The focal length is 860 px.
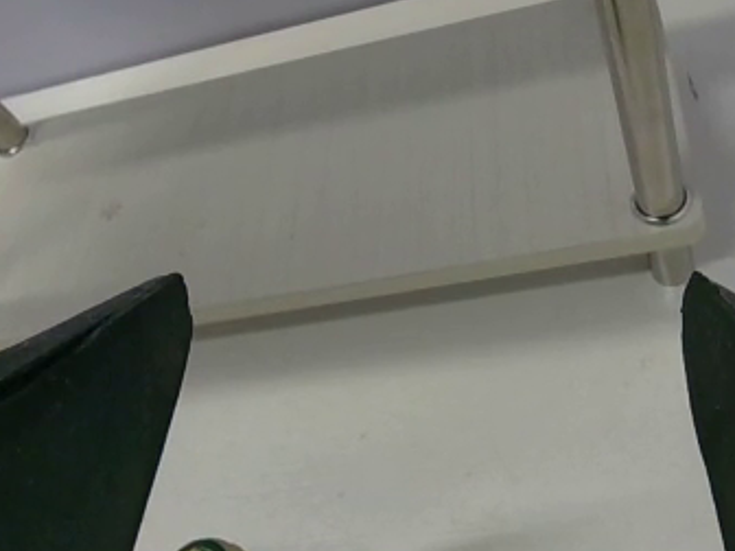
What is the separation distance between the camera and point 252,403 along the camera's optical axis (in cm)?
54.4

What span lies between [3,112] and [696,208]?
1.625 feet

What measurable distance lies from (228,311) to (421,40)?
22.1cm

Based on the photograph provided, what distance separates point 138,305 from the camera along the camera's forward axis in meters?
0.135

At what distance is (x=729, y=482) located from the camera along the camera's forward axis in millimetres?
119

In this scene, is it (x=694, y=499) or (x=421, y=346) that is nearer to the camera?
(x=694, y=499)

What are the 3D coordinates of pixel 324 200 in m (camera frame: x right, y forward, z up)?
(-0.025, 0.522, 0.046)

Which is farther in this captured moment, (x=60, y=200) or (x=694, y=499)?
(x=60, y=200)

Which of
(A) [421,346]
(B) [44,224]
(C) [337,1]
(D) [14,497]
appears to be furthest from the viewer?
(C) [337,1]

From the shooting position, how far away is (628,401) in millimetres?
454

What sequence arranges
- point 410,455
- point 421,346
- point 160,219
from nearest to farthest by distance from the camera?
1. point 410,455
2. point 421,346
3. point 160,219

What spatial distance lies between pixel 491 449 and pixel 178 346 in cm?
34.3

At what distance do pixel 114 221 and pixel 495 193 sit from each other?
25.7 cm

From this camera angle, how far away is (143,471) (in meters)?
0.137

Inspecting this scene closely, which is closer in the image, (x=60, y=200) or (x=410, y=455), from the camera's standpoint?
(x=410, y=455)

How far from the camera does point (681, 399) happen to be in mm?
443

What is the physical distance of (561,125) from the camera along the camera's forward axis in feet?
1.593

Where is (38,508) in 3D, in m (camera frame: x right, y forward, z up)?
(-0.038, 0.107, -0.027)

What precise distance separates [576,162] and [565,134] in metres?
0.023

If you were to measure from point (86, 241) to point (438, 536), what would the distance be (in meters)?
0.296

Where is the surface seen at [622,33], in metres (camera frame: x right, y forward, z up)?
(0.103, 0.333, 0.098)

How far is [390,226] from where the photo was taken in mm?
492

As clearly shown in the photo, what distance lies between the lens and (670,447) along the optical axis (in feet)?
1.420
